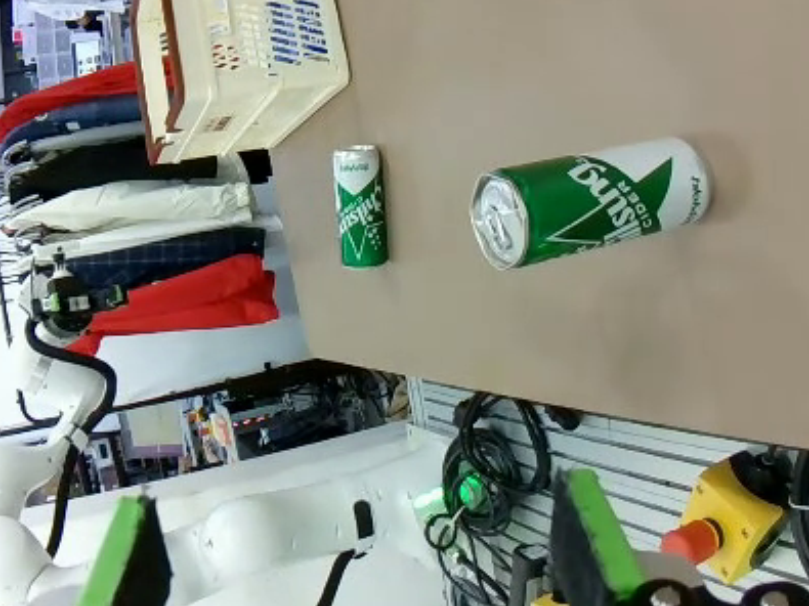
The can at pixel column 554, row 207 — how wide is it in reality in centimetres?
Roughly 4.7 centimetres.
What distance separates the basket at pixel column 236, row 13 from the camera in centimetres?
Roughly 80.0 centimetres.
